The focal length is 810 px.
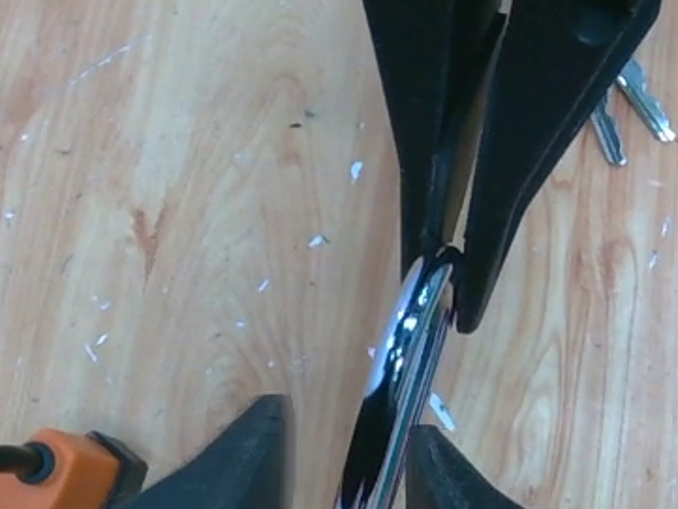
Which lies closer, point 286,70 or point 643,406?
point 643,406

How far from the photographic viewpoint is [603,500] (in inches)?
8.37

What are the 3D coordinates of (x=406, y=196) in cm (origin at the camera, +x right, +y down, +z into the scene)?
(1.2, -1.0, 14.9)

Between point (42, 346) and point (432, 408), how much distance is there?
0.13 m

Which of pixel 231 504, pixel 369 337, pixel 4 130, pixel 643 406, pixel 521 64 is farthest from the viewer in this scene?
pixel 4 130

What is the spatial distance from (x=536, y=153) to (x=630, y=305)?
0.11m

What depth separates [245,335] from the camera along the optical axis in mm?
248

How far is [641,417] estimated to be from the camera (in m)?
0.22

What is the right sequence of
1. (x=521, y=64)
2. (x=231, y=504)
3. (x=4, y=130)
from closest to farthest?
(x=231, y=504) < (x=521, y=64) < (x=4, y=130)

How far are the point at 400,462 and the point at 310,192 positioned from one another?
0.13 metres

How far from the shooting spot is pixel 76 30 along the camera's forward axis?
11.81 inches

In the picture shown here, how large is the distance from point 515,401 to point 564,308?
0.03 metres

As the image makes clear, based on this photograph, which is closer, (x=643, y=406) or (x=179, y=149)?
(x=643, y=406)

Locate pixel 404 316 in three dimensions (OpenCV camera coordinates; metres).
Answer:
(0.012, 0.011, 0.145)

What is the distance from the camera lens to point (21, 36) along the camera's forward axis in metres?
0.30

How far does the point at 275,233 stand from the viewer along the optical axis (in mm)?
258

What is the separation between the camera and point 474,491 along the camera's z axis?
0.10m

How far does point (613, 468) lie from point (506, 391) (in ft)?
0.12

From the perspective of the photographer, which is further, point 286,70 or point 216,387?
point 286,70

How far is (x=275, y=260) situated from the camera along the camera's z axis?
0.26 meters

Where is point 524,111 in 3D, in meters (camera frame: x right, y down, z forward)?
(0.029, -0.022, 0.129)

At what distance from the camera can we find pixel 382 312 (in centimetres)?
24.2

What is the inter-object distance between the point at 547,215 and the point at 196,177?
4.44 inches
